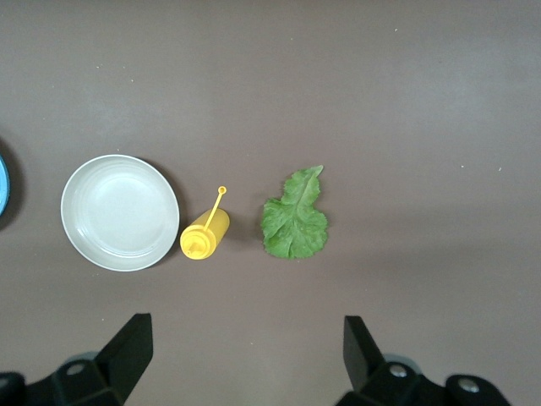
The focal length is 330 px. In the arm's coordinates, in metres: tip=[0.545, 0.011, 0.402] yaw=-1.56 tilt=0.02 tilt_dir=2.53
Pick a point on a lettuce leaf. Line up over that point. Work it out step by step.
Lettuce leaf: at (293, 227)
Spot straight below the gripper: (266, 209)
Offset right in the picture ≈ 0.045 m
Offset up in the picture ≈ -0.032 m
Picture right, in the arm's axes = (cos(yaw), sin(yaw)) = (cos(-1.56), sin(-1.56)) = (0.011, -1.000)
Picture up, in the arm's axes = (-sin(yaw), cos(yaw)) = (1.000, 0.011)
Move = offset right × picture right + offset up × picture up = 0.045 × (0.011, -1.000) + (-0.032) × (1.000, 0.011) = (-0.032, -0.045) m
New position = tip + move = (0.545, 0.011) + (-0.032, -0.045) = (0.513, -0.034) m
Length of the move = √((-0.032)² + (-0.045)²) = 0.055 m
Already lined up (within 0.02 m)? 0.055 ≥ 0.02, so no
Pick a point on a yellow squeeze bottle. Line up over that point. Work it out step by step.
Yellow squeeze bottle: at (201, 237)
Spot straight below the gripper: (266, 209)
Offset right in the picture ≈ -0.080 m
Offset up in the picture ≈ -0.014 m
Picture right, in the arm's axes = (cos(yaw), sin(yaw)) = (cos(-1.56), sin(-1.56)) = (0.011, -1.000)
Picture up, in the arm's axes = (-sin(yaw), cos(yaw)) = (1.000, 0.011)
Move = offset right × picture right + offset up × picture up = -0.080 × (0.011, -1.000) + (-0.014) × (1.000, 0.011) = (-0.015, 0.080) m
New position = tip + move = (0.545, 0.011) + (-0.015, 0.080) = (0.530, 0.091) m
Length of the move = √((-0.015)² + 0.080²) = 0.081 m
Already lined up (within 0.02 m)? 0.081 ≥ 0.02, so no
